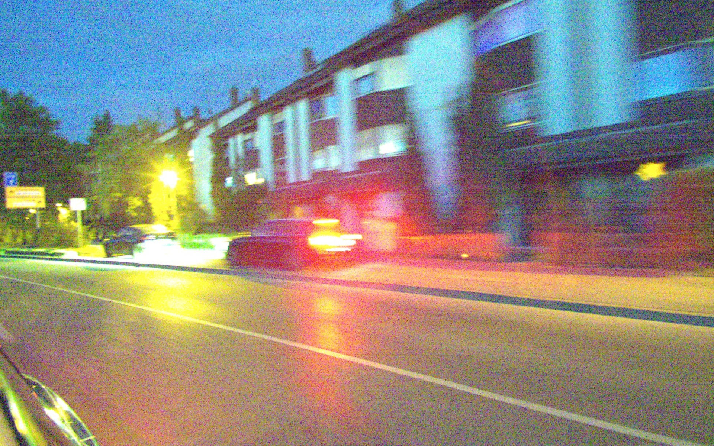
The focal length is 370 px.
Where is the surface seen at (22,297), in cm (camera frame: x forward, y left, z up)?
(864, 766, -171)

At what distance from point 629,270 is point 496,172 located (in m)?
3.41

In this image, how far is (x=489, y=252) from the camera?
11.6 meters

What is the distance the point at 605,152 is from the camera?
355 inches

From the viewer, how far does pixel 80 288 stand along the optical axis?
9881mm

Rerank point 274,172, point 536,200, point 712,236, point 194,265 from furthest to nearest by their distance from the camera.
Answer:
1. point 274,172
2. point 194,265
3. point 536,200
4. point 712,236

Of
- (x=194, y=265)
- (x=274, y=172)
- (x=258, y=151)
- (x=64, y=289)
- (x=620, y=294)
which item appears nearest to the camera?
(x=620, y=294)

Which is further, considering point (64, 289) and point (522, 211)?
point (522, 211)

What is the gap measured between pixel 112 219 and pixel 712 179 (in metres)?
35.9

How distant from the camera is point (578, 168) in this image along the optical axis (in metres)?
10.5

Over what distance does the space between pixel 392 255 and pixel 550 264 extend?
4549mm

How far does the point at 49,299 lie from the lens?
8.21m

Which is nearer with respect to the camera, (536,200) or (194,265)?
(536,200)

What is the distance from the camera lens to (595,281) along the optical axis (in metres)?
7.18

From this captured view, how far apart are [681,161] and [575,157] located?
254cm

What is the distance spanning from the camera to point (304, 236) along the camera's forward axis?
10148 mm

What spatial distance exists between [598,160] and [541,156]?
1.41 metres

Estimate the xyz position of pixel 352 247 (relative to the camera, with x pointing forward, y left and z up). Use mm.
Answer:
(10465, -34, -709)

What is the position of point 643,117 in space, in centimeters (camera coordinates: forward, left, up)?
(916, -721, 250)

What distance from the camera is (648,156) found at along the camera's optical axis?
8.45 m

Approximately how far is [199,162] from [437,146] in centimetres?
2396

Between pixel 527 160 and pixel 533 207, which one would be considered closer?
pixel 527 160

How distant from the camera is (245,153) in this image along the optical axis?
27.7 meters
